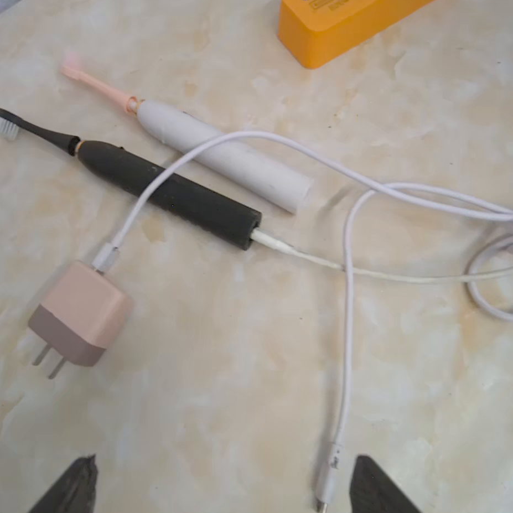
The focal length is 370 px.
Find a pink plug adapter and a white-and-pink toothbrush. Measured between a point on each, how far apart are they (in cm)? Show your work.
Pink plug adapter: at (81, 312), depth ≈ 20.9 cm
White-and-pink toothbrush: at (221, 155), depth ≈ 24.5 cm
Difference across the image ≈ 12.2 cm
Depth difference = 24.5 - 20.9 = 3.6 cm
Total distance = √(difference across the image² + depth difference²) = √(12.2² + 3.6²) = 12.7 cm
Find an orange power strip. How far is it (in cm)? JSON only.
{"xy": [359, 8], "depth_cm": 26.0}
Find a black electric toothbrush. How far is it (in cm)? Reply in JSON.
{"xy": [170, 199], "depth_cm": 23.5}
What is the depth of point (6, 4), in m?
0.360
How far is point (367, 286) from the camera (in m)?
0.228
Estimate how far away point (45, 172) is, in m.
0.275
